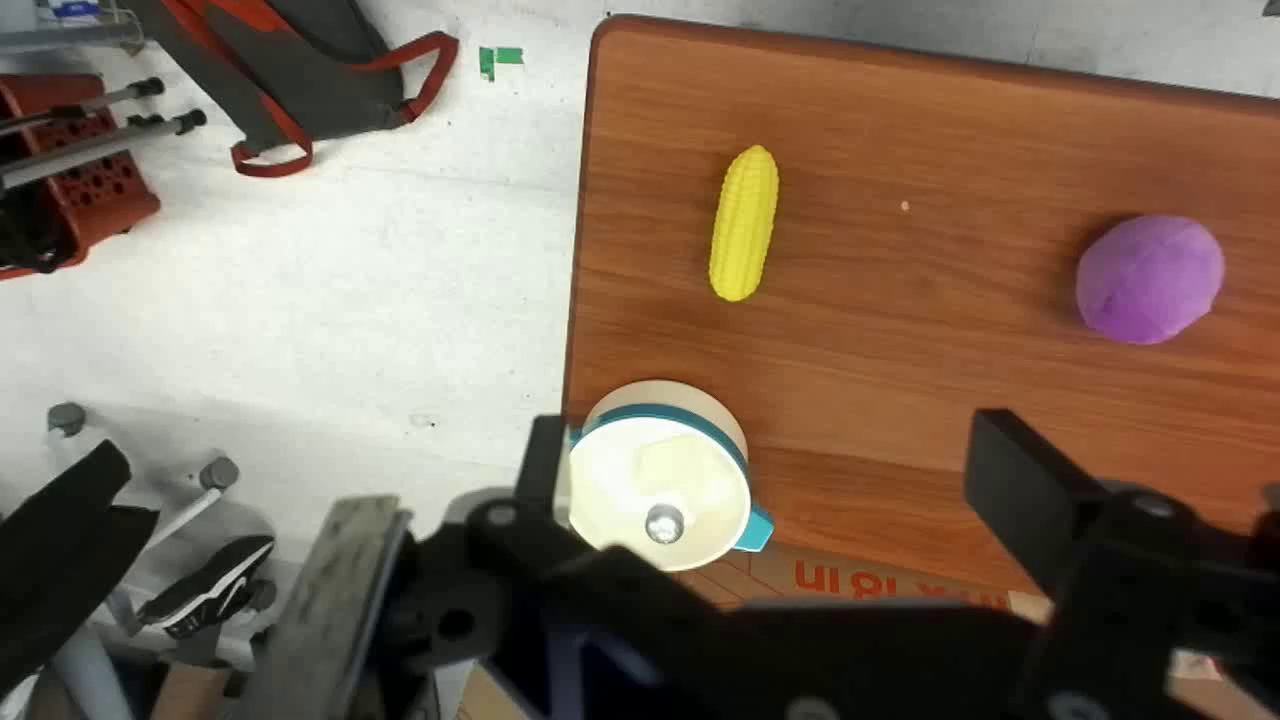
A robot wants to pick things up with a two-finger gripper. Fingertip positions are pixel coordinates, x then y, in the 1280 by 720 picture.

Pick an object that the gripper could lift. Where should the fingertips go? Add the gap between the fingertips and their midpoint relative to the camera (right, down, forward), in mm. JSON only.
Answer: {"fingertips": [[1067, 331], [1224, 215]], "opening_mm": 90, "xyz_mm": [267, -46, 393]}

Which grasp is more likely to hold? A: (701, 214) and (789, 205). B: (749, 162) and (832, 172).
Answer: A

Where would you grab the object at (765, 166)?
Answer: [[700, 208], [790, 224]]

